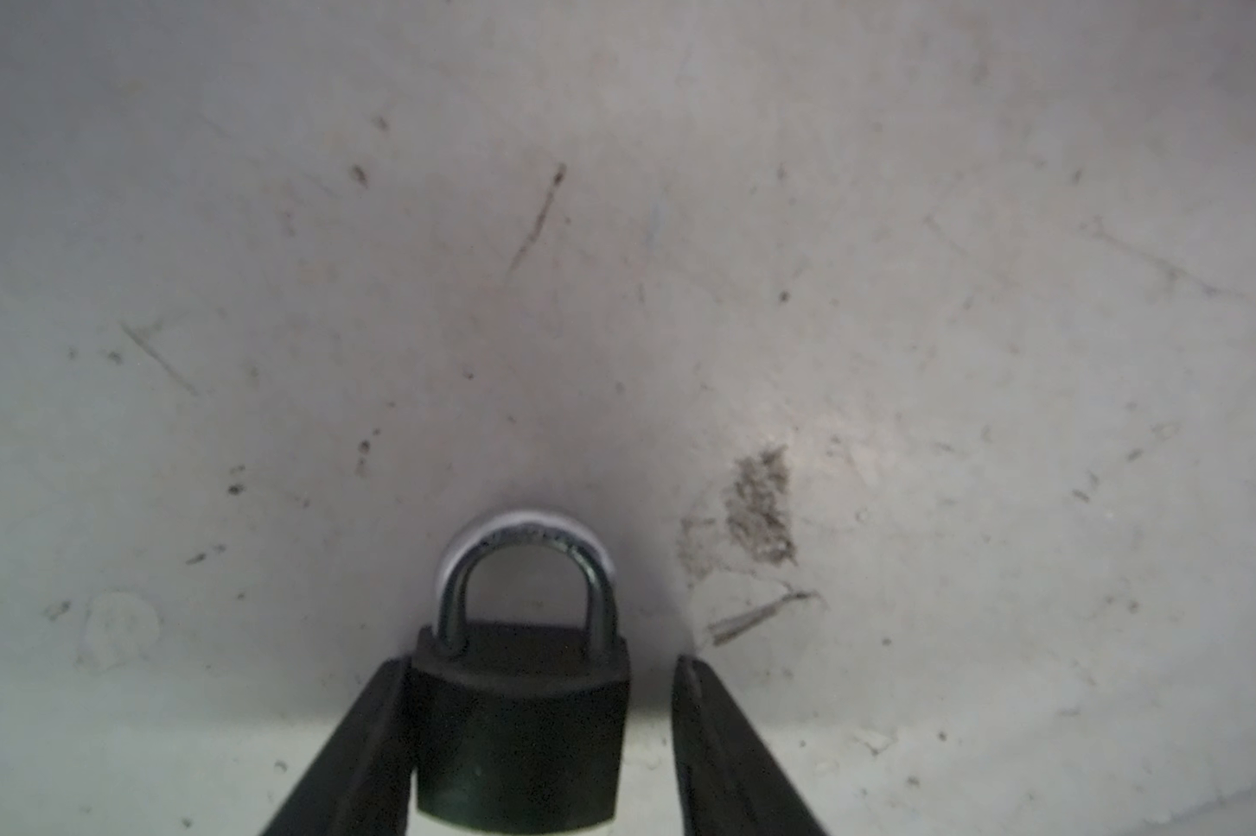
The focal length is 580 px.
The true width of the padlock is 1.2 inches.
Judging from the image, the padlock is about 1.8 inches long.
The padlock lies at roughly 3.2 inches from the camera.
